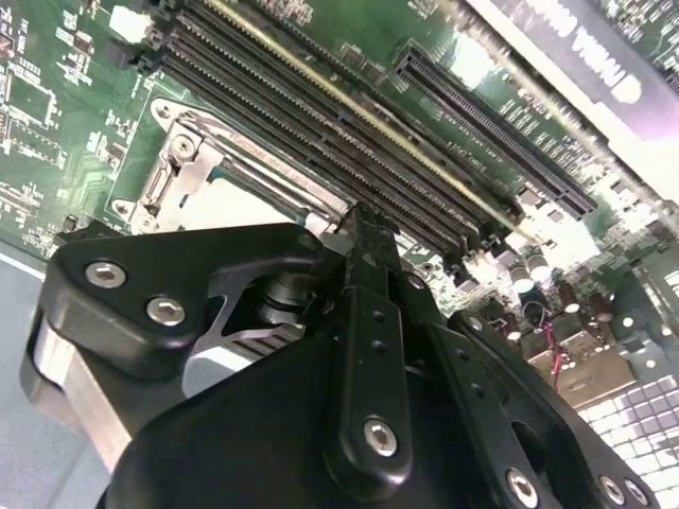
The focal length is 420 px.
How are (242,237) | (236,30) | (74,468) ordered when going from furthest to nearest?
1. (74,468)
2. (236,30)
3. (242,237)

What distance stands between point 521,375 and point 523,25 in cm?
7.7

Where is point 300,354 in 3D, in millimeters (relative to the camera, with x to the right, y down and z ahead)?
(-7, 19, 80)

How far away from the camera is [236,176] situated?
16.5cm

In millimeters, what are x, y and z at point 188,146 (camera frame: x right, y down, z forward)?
(-56, -40, 157)

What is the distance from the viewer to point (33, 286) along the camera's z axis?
0.683 feet

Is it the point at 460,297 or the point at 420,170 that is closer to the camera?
the point at 420,170

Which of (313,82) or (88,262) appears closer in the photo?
(88,262)

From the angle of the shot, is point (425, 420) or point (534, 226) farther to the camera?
point (534, 226)

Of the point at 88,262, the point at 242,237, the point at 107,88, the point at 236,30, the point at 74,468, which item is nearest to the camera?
the point at 88,262

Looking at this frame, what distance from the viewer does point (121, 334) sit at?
65 millimetres

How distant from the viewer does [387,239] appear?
0.464ft

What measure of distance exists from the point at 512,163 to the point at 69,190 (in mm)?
184

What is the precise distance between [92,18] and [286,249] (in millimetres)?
109

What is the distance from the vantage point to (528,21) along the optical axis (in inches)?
2.57

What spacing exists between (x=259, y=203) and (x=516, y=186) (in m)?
0.100

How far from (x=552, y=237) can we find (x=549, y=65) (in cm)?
11.9

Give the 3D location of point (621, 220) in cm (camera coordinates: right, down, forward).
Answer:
(11.2, -1.3, 16.4)

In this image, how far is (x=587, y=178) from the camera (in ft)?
0.505

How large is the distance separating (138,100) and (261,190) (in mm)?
55

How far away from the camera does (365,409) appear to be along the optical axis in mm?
66

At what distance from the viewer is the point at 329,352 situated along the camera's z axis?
8.4 centimetres

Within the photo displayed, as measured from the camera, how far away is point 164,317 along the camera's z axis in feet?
0.225
